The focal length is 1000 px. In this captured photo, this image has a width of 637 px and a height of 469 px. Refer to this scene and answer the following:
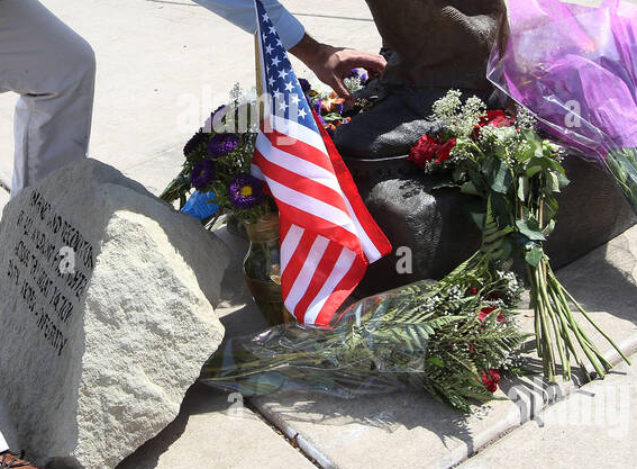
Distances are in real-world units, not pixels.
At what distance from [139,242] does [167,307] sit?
0.17 meters

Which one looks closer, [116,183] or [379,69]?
[116,183]

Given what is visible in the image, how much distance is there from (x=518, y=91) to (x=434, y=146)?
1.01 ft

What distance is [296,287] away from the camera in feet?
8.21

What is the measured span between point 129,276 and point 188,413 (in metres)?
0.42

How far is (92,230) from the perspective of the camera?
2.43 metres

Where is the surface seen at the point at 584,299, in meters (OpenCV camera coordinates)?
(0.69, 0.17, 2.69)

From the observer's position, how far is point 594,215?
2.86 m

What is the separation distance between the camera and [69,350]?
7.80ft

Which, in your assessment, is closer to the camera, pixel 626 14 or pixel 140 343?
pixel 140 343

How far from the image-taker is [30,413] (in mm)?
2524

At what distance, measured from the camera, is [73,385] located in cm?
229

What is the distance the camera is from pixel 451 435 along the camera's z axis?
2289mm

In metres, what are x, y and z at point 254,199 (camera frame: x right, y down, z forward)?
(-0.18, -0.10, 2.77)

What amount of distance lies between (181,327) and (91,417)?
29 centimetres

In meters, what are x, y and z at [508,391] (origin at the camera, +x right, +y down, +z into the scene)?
(0.44, 0.36, 2.40)

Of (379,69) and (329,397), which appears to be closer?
(329,397)

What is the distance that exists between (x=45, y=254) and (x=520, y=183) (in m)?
1.25

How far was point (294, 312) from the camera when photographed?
2506 millimetres

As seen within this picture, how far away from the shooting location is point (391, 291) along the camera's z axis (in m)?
2.60

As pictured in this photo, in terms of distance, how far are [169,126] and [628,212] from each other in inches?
93.9
